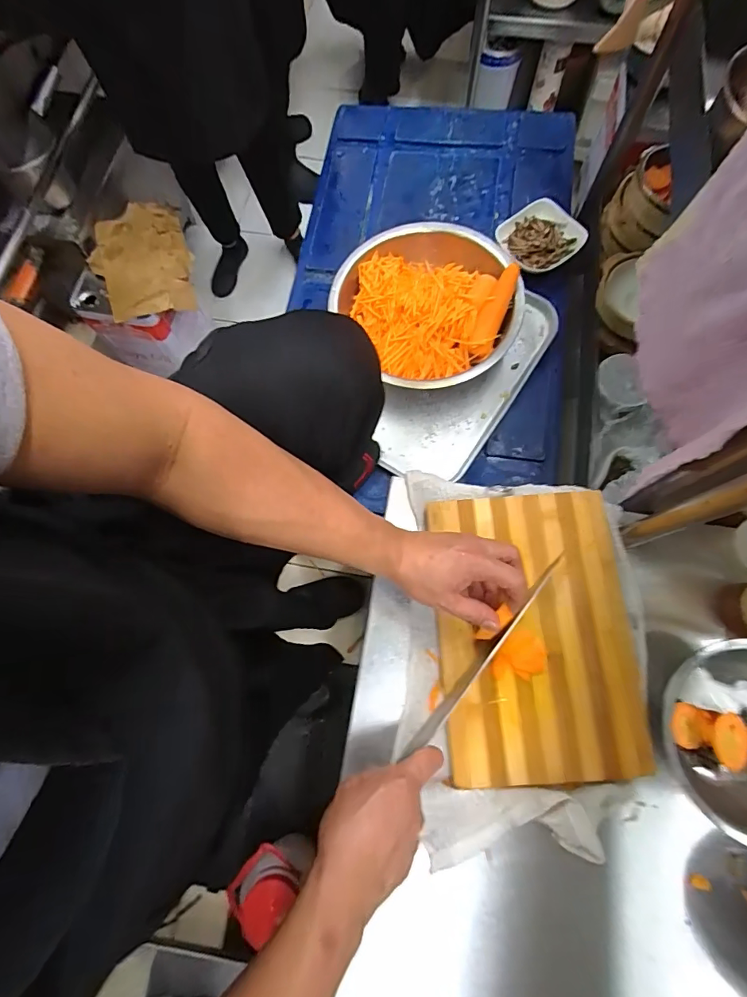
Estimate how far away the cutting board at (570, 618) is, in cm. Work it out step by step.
Endpoints: (524, 494), (552, 786)
Real size ≈ 32.0 cm
Size in the image = √((552 - 524)² + (786 - 494)²) = 293 px
Focal length ≈ 450 px
Distance = focal length · real size / size in the image = 450 · 32.0 / 293 = 49.1 cm
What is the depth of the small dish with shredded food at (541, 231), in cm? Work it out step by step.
Endpoints: (520, 269), (576, 220)
Real size ≈ 15.5 cm
Size in the image = √((576 - 520)² + (269 - 220)²) = 74 px
Distance = focal length · real size / size in the image = 450 · 15.5 / 74 = 94.3 cm
